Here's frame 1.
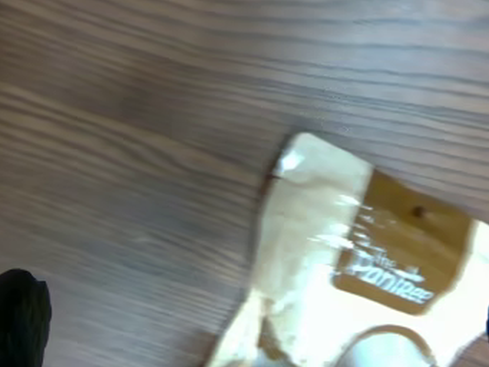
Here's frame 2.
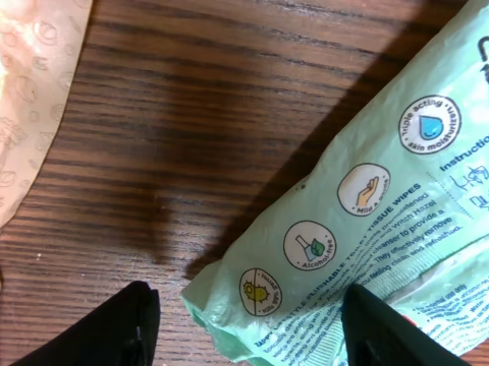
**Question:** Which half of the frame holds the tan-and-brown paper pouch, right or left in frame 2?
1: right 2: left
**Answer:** 2

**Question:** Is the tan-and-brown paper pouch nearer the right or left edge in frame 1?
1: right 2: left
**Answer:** 1

